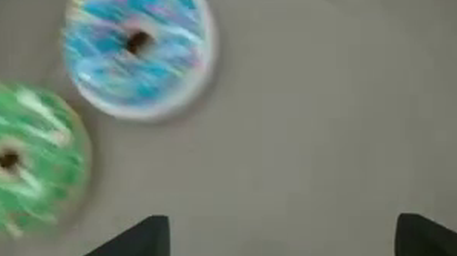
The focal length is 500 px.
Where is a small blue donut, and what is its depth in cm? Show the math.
Pixel: (140, 28)
Endpoints: (65, 44), (213, 44)
Apparent size = 213 − 65 = 148 px
Real size ≈ 4.7 cm
Distance = focal length × real size / apparent size = 500 × 4.7 / 148 = 15.9 cm
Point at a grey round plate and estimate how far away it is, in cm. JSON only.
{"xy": [371, 117], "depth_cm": 16.0}
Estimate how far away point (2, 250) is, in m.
0.16
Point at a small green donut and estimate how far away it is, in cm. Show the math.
Pixel: (8, 146)
Endpoints: (6, 85), (6, 233)
Apparent size = 233 − 85 = 148 px
Real size ≈ 4.6 cm
Distance = focal length × real size / apparent size = 500 × 4.6 / 148 = 15.5 cm
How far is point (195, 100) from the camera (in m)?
0.17
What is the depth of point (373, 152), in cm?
15.9
